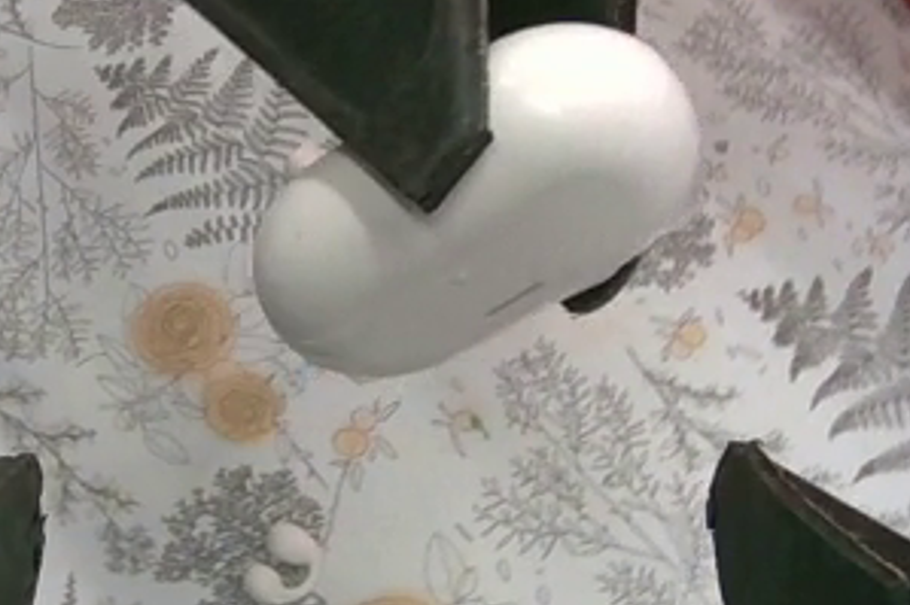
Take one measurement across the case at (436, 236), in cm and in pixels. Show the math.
Real size: about 6.4 cm
Endpoints: (285, 340), (675, 75)
Size in the image = sqrt((675 - 285)^2 + (340 - 75)^2) = 472 px
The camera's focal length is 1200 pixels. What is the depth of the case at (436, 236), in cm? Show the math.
Distance = focal length * real size / size in the image = 1200 * 6.4 / 472 = 16.3 cm
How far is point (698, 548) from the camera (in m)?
0.41
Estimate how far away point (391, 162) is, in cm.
15.0
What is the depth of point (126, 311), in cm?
45.9
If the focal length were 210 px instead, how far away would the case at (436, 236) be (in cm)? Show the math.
Distance = focal length * real size / size in the image = 210 * 6.4 / 472 = 2.8 cm
